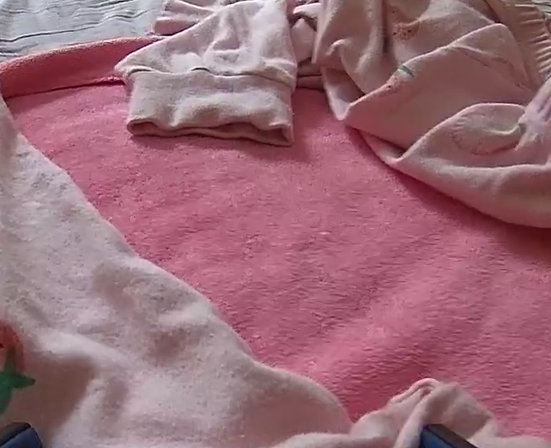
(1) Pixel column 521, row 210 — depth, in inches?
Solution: 9.1 inches
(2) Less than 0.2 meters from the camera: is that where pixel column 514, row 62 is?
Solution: no
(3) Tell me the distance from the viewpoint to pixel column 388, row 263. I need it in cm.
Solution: 21.5 centimeters
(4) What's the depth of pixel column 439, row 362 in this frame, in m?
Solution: 0.174 meters
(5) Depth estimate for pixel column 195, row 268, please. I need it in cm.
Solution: 19.8 centimeters
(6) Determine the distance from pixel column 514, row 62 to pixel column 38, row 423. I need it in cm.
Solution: 27.5 centimeters
